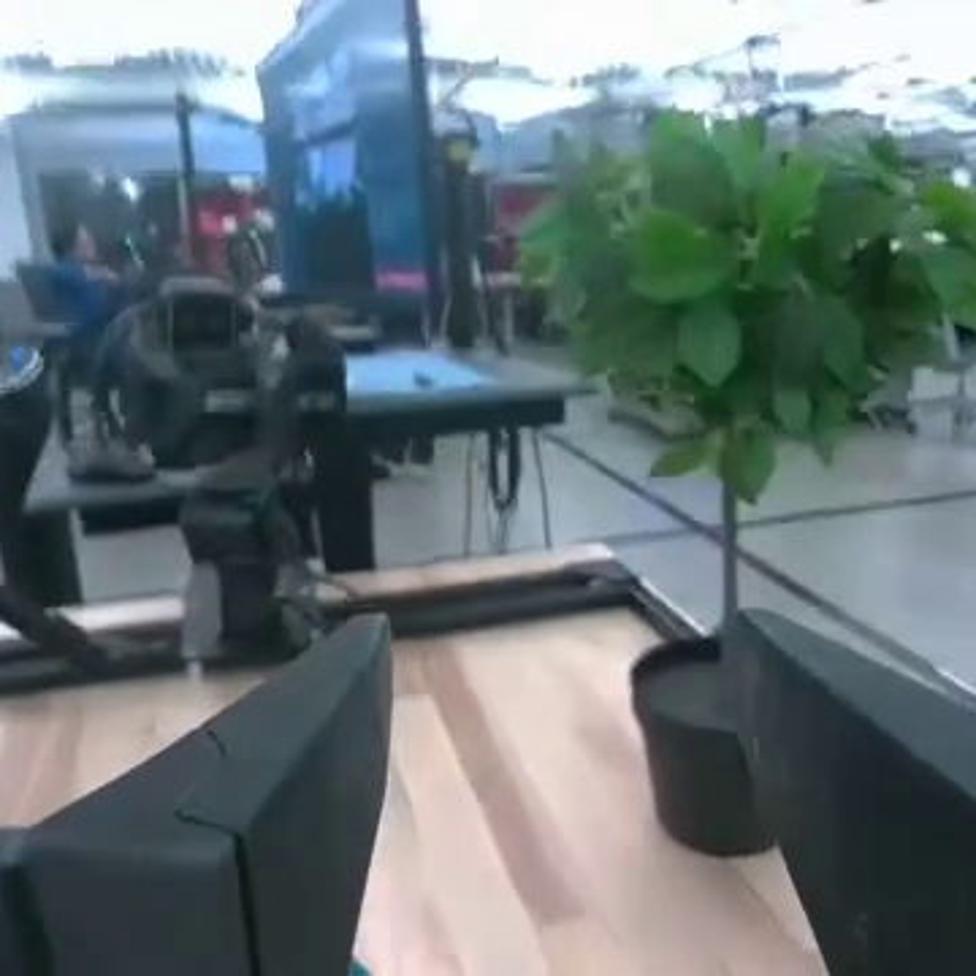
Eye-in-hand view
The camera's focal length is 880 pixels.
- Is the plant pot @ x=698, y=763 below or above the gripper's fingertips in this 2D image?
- Below.
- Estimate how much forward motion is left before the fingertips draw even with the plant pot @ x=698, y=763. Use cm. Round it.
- 33 cm.
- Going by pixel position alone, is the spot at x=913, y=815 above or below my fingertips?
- Below.
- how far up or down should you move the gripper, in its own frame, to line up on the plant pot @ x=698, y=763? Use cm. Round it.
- Down: 27 cm.
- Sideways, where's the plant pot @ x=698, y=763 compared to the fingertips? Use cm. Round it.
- Right: 12 cm.
